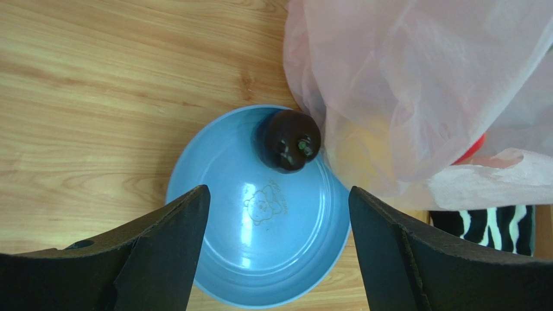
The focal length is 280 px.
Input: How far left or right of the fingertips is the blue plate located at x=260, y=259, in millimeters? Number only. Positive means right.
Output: -21
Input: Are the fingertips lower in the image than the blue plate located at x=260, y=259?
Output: No
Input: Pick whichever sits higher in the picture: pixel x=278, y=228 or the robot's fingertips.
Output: The robot's fingertips
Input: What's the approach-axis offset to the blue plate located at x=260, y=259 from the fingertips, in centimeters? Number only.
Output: 2.5
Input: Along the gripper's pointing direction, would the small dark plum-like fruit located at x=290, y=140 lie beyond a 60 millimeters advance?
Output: Yes
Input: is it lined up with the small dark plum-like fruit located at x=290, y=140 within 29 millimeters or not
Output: No
